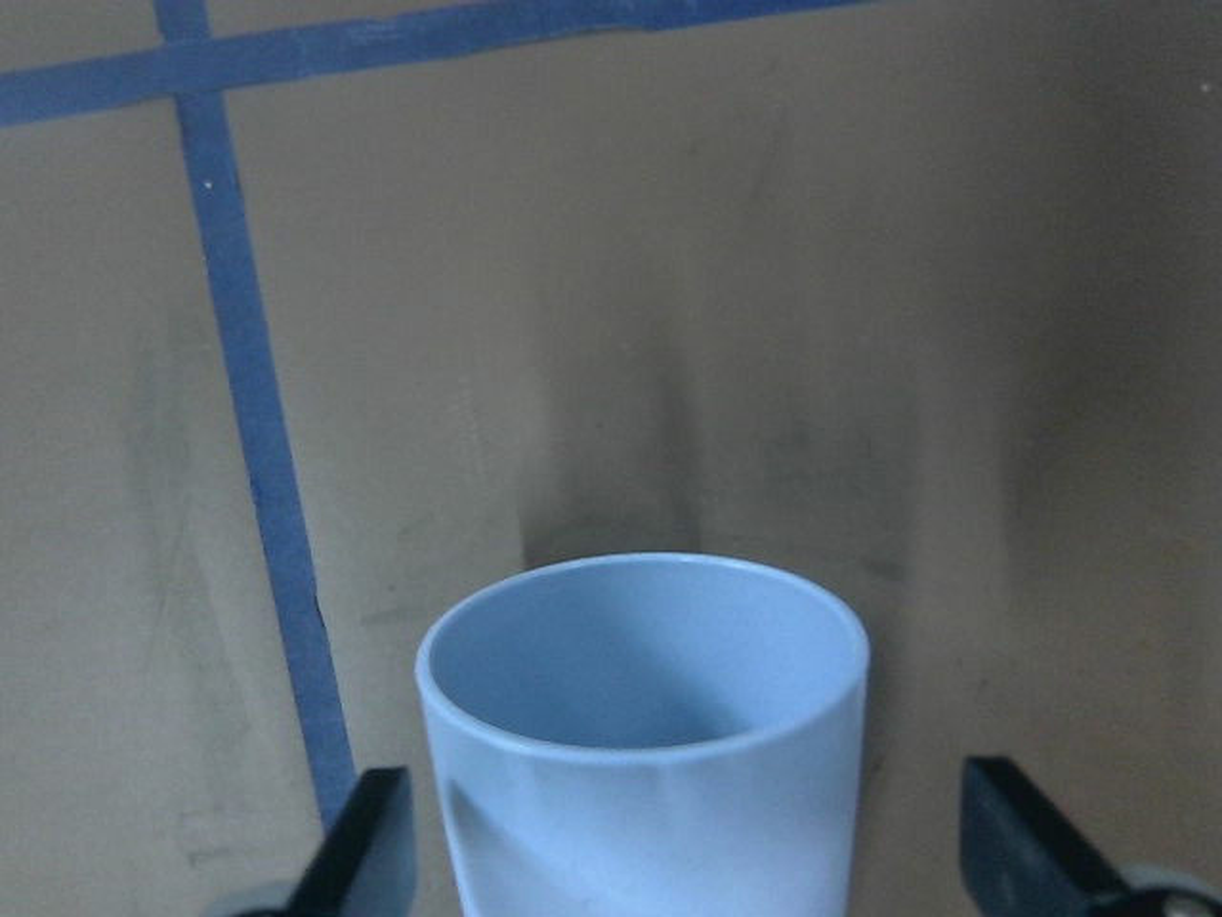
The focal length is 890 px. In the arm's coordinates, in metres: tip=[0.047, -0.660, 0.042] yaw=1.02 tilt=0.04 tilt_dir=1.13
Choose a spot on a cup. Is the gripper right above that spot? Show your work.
Cup: pixel (642, 717)
Spot straight below the gripper: (681, 781)
Offset right in the picture ≈ -0.005 m
Offset up in the picture ≈ -0.002 m
Picture right, in the arm's axes = (cos(yaw), sin(yaw)) = (cos(1.02), sin(1.02)) = (0.523, 0.852)
Picture up, in the arm's axes = (-sin(yaw), cos(yaw)) = (-0.852, 0.523)
Move = offset right * picture right + offset up * picture up = -0.005 * (0.523, 0.852) + (-0.002) * (-0.852, 0.523) = (-0.001, -0.005) m
Goal = tip + move = (0.047, -0.660) + (-0.001, -0.005) = (0.046, -0.665) m
Length of the move = sqrt((-0.001)^2 + (-0.005)^2) = 0.005 m
Lined up (within 0.02 m)? 0.005 < 0.02, so yes
